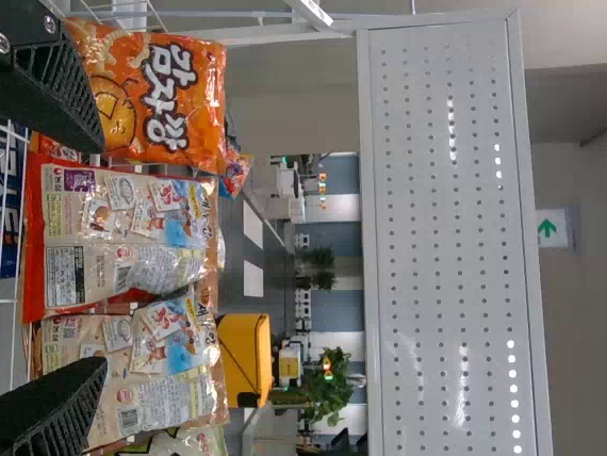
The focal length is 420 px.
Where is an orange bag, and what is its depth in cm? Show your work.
Pixel: (156, 82)
Endpoints: (134, 160), (154, 34)
Size in the image = √((154 - 134)² + (160 - 34)²) = 128 px
Real size ≈ 14.3 cm
Distance = focal length · real size / size in the image = 420 · 14.3 / 128 = 46.9 cm
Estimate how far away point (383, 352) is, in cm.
47.0
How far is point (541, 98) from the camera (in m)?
1.860
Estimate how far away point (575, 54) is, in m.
1.591
